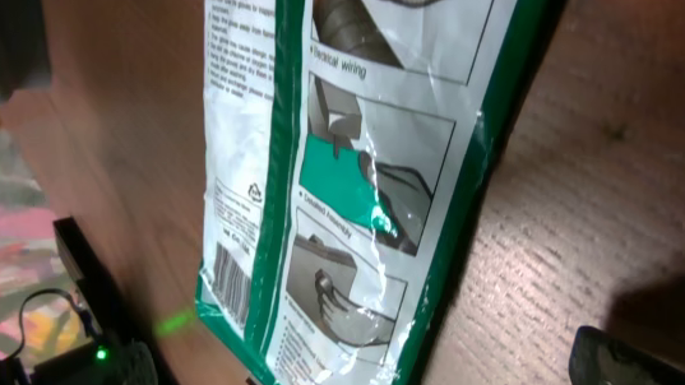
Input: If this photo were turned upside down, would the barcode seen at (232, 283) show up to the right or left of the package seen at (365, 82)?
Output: Right.
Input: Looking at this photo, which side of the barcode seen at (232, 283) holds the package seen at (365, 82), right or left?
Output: Right.
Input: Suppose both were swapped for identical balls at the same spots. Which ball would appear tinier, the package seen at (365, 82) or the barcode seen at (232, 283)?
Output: The barcode.
